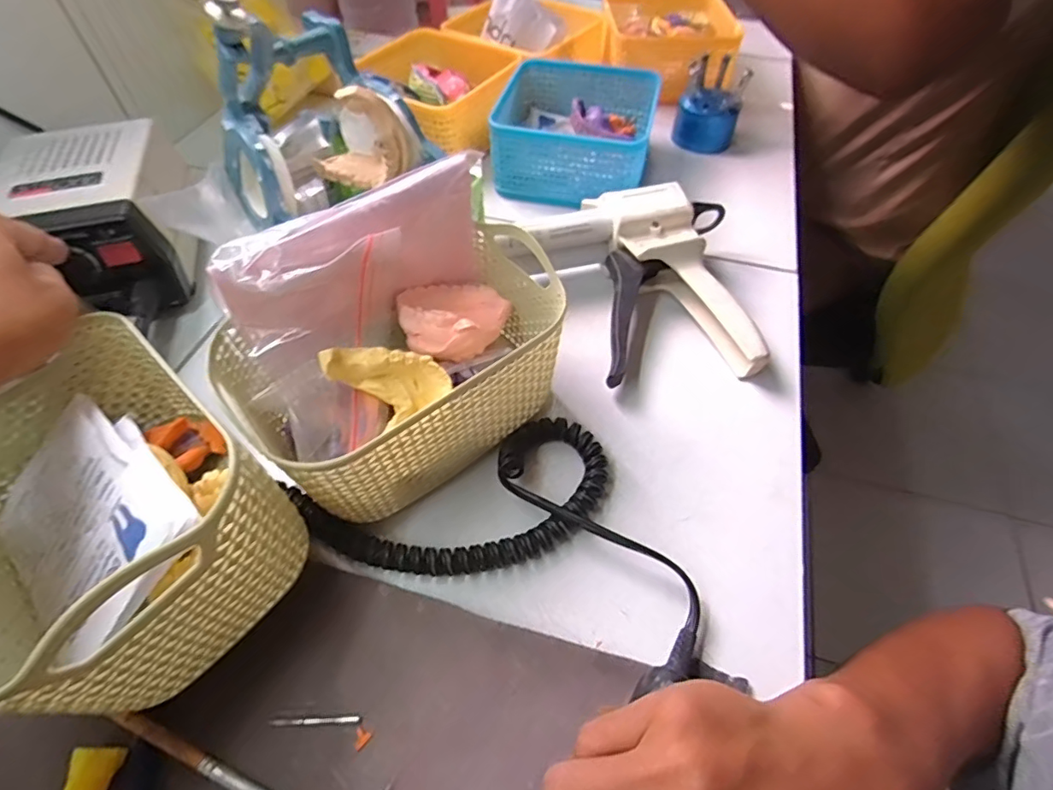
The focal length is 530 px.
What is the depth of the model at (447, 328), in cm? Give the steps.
Edges: (396, 310), (511, 310)
True size ≈ 6.7 cm
Size in the image = 511 − 396 = 115 px
Depth = focal length × true size ÷ size in the image = 530 × 6.7 ÷ 115 = 30.9 cm
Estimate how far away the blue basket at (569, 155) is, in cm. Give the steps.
Edges: (488, 124), (652, 124)
True size ≈ 14.8 cm
Size in the image = 652 − 488 = 164 px
Depth = focal length × true size ÷ size in the image = 530 × 14.8 ÷ 164 = 47.8 cm
